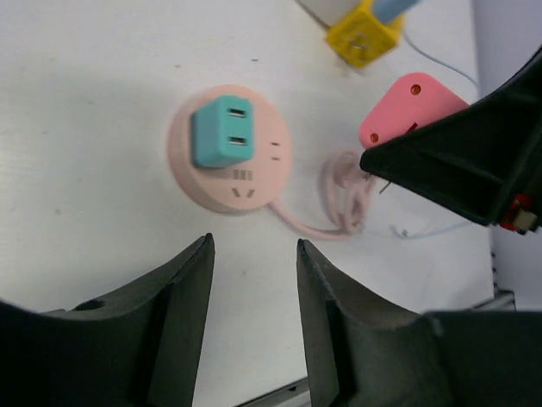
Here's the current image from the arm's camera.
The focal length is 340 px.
nearest to cam (the hub at (252,181)|pixel (485,9)): The hub at (252,181)
the pink plug at (408,111) camera distance: 20 cm
depth at pixel (489,171): 18 cm
